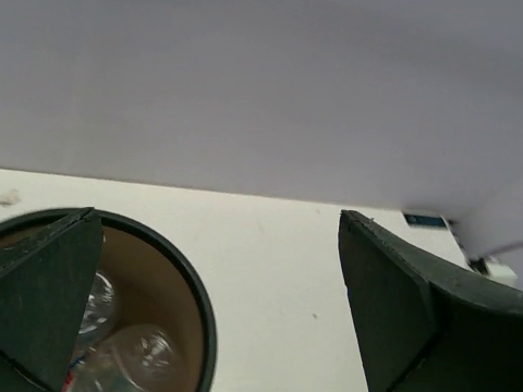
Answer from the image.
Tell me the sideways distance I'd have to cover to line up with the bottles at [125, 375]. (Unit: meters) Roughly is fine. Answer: 0.08m left.
